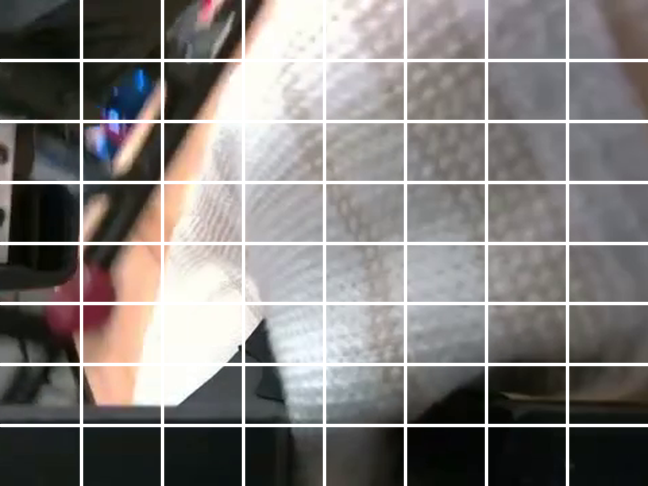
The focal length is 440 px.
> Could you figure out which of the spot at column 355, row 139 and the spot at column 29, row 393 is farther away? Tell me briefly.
The spot at column 29, row 393.
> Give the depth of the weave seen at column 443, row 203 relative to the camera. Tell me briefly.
Maybe 7 centimetres.
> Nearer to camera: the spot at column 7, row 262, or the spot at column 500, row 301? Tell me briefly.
The spot at column 500, row 301, by the look of it.
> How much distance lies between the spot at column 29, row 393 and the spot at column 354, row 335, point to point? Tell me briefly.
Approximately 63 centimetres.
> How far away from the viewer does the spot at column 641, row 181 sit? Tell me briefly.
Estimated at 7 centimetres.
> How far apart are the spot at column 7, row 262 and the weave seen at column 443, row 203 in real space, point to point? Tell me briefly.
It comes to 15 centimetres.
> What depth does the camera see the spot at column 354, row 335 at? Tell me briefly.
Roughly 7 centimetres from the viewpoint.
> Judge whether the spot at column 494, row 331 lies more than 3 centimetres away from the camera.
Yes.
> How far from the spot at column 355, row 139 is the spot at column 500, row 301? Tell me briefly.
approx 3 centimetres
